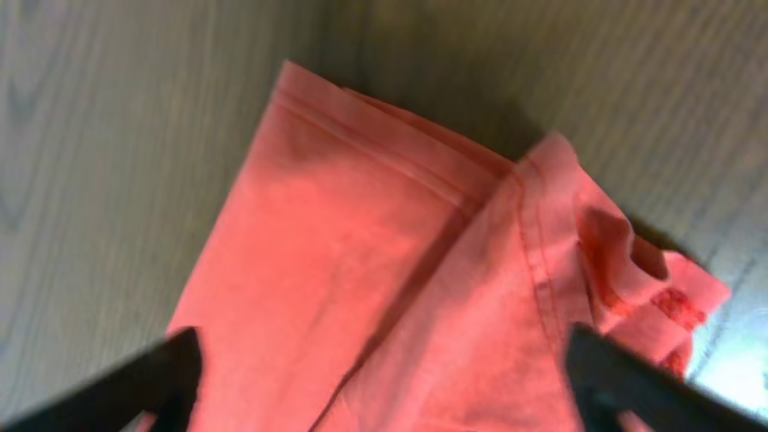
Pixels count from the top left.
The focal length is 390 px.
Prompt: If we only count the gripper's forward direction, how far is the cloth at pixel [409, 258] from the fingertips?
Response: 3.2 inches

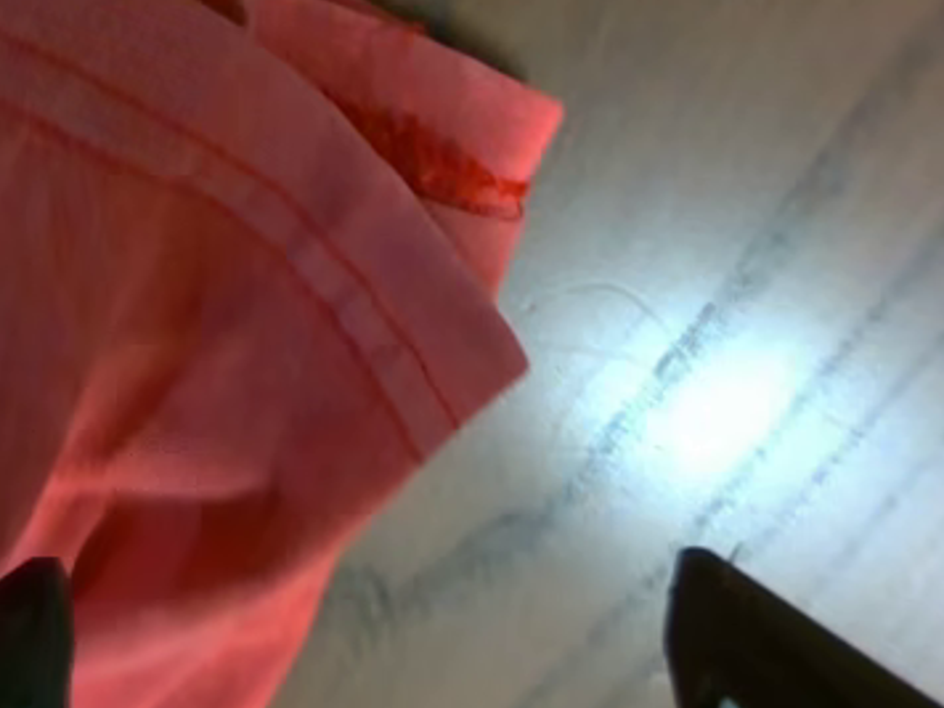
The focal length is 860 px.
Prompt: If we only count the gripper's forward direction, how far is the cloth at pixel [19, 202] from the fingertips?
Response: 1.0 inches

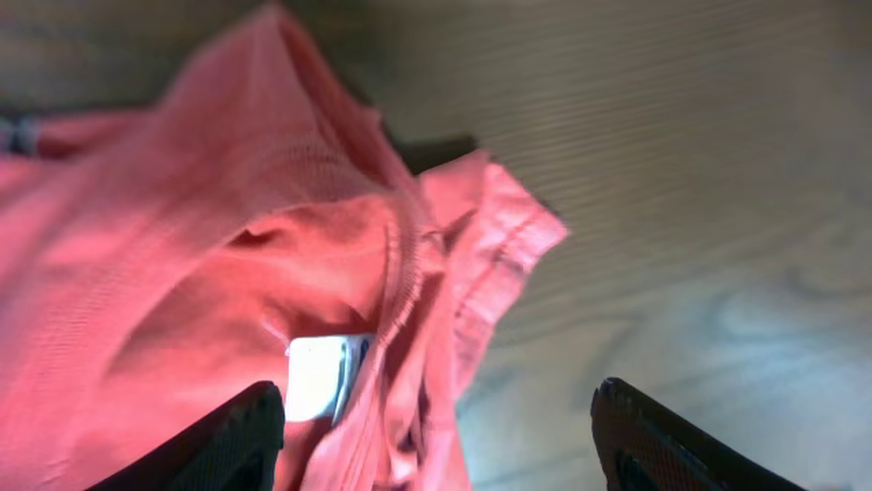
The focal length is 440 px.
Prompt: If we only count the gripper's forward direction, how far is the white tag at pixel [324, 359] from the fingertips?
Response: 3.2 inches

